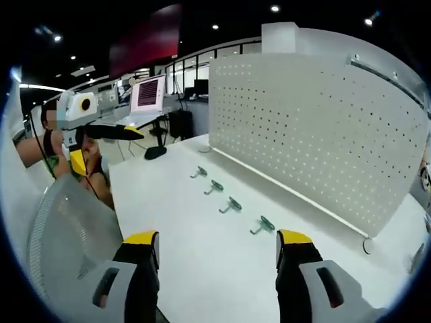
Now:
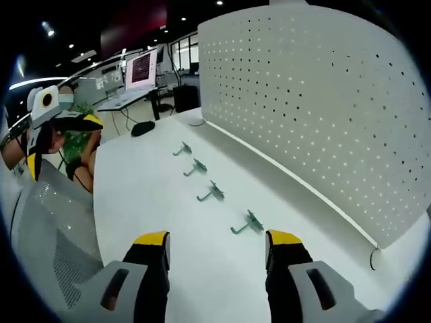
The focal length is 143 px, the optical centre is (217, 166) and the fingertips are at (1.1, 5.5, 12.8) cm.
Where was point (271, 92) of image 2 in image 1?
[271, 124]
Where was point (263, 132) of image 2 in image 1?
[265, 157]
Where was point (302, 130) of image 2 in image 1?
[296, 154]
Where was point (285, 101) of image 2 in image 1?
[282, 131]
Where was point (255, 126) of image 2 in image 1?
[258, 153]
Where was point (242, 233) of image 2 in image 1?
[258, 234]
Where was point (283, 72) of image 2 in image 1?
[281, 103]
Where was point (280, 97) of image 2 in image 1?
[278, 127]
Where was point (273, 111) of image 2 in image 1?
[273, 139]
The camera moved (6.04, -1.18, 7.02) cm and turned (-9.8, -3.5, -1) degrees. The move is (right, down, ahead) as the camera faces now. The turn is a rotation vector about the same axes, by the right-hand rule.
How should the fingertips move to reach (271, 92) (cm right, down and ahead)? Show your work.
In image 1: (271, 124)
Lens distortion: noticeable, but triangulation still works here
Corrected for the turn = (271, 124) rotated by (9.8, 3.5, 1) degrees = (286, 95)
Shift in x = 286 - 271 = 15 px
Pixels from centre = 286 - 217 = 69 px
Depth = (focal length * move right - pixels from centre * move ahead) / shift = (143 * 6.04 - 69 * 7.02) / 15 = (863.72 - 484.38) / 15 = 379.34 / 15 = 25.3 cm
Right of the camera: about 11.3 cm
Down from the camera: about -15.5 cm
Offset = (right, down, depth) - fingertips = (11.3, -15.5, 25.3) - (1.1, 5.5, 12.8) = (10.2, -21.0, 12.5) cm
Between the fingers? no
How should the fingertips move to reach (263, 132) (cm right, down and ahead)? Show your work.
In image 1: (265, 157)
Lens distortion: small
Corrected for the turn = (265, 157) rotated by (9.8, 3.5, 1) degrees = (277, 132)
Shift in x = 277 - 263 = 14 px
Pixels from centre = 277 - 217 = 60 px
Depth = (focal length * move right - pixels from centre * move ahead) / shift = (143 * 6.04 - 60 * 7.02) / 14 = (863.72 - 421.2) / 14 = 442.52 / 14 = 31.6 cm
Right of the camera: about 10.8 cm
Down from the camera: about -8.1 cm
Offset = (right, down, depth) - fingertips = (10.8, -8.1, 31.6) - (1.1, 5.5, 12.8) = (9.7, -13.6, 18.8) cm
Between the fingers? no
